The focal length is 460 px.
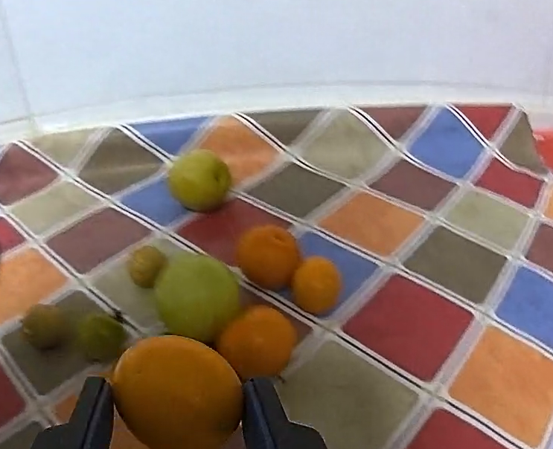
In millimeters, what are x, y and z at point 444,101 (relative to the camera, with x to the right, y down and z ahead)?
(181, -129, 451)

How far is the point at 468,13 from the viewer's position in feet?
1.357

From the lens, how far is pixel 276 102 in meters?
0.438

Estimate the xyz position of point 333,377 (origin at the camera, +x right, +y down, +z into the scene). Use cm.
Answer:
(3.3, 8.2, 24.0)

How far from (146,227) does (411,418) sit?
0.785 feet

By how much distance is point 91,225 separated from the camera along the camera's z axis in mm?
354

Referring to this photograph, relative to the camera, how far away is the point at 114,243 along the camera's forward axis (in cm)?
33.3

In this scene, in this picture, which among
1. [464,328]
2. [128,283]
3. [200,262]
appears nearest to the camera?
[200,262]

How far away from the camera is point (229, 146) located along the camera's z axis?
1.379 feet

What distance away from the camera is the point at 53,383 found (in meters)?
0.227

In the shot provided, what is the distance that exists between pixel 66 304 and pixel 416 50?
39.9cm

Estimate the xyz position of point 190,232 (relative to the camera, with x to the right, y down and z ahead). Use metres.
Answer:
(-0.065, 0.006, 0.345)

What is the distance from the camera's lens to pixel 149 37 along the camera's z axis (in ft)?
1.285

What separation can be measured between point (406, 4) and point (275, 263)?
30.2 cm

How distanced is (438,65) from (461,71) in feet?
0.095

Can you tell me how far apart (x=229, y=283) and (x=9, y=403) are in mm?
145

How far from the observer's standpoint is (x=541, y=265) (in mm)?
316

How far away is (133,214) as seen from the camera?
36.5 centimetres

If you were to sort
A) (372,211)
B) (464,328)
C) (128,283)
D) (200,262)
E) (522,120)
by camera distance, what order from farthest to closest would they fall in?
(522,120)
(372,211)
(128,283)
(464,328)
(200,262)

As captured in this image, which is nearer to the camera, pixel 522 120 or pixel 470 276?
pixel 470 276

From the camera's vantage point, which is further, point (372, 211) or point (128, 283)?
point (372, 211)

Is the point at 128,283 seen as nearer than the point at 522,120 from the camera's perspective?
Yes

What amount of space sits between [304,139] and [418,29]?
16.9 cm
